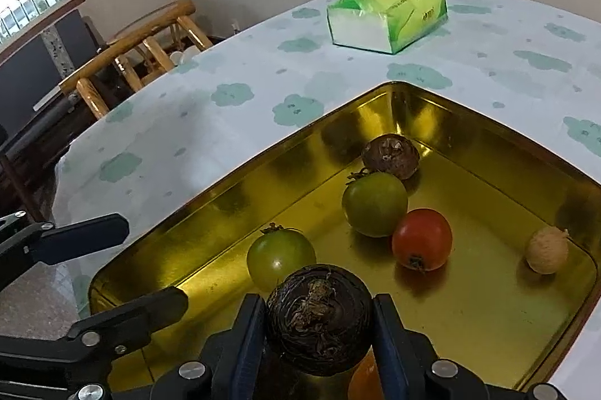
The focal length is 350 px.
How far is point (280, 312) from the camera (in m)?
0.11
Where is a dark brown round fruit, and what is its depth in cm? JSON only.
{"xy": [319, 323], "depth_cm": 10.3}
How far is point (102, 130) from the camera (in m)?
0.41
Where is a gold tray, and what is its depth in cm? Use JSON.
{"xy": [488, 312], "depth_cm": 15.4}
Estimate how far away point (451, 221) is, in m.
0.19
